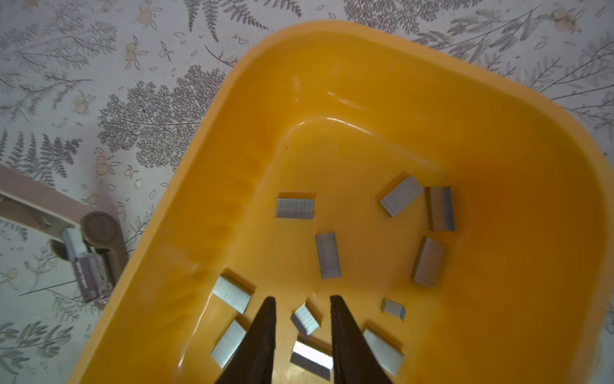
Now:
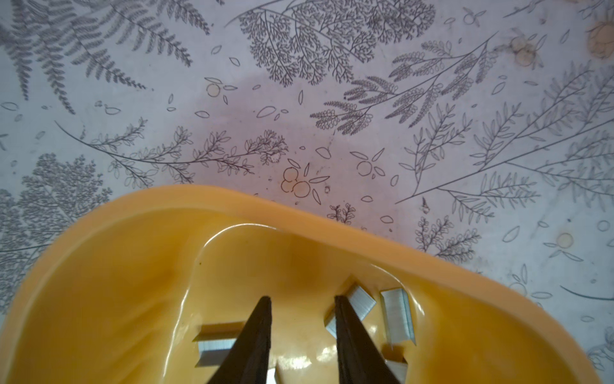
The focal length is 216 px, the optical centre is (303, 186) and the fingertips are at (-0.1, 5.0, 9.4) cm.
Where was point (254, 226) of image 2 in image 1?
[337, 122]
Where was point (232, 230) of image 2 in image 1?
[318, 124]
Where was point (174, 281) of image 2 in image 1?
[268, 152]
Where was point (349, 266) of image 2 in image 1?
[403, 164]
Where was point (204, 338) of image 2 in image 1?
[282, 197]
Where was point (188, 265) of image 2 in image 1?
[277, 145]
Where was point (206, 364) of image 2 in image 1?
[281, 216]
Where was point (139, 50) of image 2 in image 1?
[268, 5]
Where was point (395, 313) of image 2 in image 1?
[438, 205]
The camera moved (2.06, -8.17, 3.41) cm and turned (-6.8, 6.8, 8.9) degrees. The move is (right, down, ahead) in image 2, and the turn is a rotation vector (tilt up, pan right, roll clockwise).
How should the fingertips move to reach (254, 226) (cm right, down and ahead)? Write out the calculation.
In image 1: (337, 122)
Lens distortion: small
With the camera's turn undone = (337, 122) rotated by (6.8, -6.8, -8.9) degrees = (299, 91)
Disparity in y = 91 − 226 = -135 px
Pixels from centre = 91 − 186 = -95 px
Depth = (focal length × move down − pixels from centre × move ahead) / disparity = (216 × (-8.17) − (-95) × 3.41) / (-135) = (-1764.72 − (-323.95)) / (-135) = -1440.77 / (-135) = 10.7 cm
Right of the camera ≈ -2.5 cm
Down from the camera ≈ 1.8 cm
From the fingertips = (right, down, depth) − fingertips = (-2.5, 1.8, 10.7) − (-0.1, 5.0, 9.4) = (-2.4, -3.2, 1.3) cm
Between the fingers? no
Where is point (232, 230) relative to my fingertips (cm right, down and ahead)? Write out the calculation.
In image 1: (318, 124)
Lens distortion: small
With the camera's turn undone = (318, 124) rotated by (6.8, -6.8, -8.9) degrees = (280, 95)
Disparity in y = 95 − 230 = -135 px
Pixels from centre = 95 − 186 = -91 px
Depth = (focal length × move down − pixels from centre × move ahead) / disparity = (216 × (-8.17) − (-91) × 3.41) / (-135) = (-1764.72 − (-310.31)) / (-135) = -1454.41 / (-135) = 10.8 cm
Right of the camera = (x − centre x) × depth / focal length = (232 − 303) × 10.8 / 216 = -3.6 cm
Down from the camera = (y − centre y) × depth / focal length = (230 − 186) × 10.8 / 216 = 2.2 cm
From the fingertips = (right, down, depth) − fingertips = (-3.6, 2.2, 10.8) − (-0.1, 5.0, 9.4) = (-3.5, -2.8, 1.4) cm
Between the fingers? no
